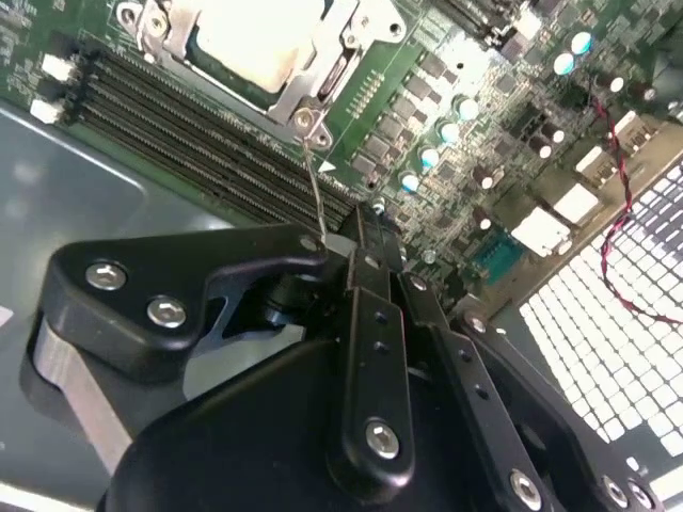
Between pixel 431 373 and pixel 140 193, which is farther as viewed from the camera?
pixel 140 193

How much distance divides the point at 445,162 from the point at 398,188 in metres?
0.025

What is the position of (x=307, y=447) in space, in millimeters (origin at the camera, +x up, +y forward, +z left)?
(-29, 63, 5)

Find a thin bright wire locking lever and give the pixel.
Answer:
(312, 181)

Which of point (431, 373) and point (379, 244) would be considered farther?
point (379, 244)

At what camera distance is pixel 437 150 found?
0.651 ft

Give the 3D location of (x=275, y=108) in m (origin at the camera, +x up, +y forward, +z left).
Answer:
(0.063, 0.184, 0.028)

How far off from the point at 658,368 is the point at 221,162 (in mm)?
190

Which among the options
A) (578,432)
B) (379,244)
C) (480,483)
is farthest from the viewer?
(379,244)

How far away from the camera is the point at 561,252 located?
0.192 m

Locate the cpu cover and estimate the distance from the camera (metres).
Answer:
[347, 36], 0.172 metres

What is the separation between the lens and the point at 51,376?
7.3 centimetres

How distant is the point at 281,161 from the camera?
202 mm

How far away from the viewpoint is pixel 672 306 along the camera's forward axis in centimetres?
14.0

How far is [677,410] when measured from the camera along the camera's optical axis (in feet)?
0.407

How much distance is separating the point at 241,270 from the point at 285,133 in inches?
4.67

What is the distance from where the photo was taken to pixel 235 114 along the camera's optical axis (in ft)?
0.628

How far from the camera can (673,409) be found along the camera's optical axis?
125 mm

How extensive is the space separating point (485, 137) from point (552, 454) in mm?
147
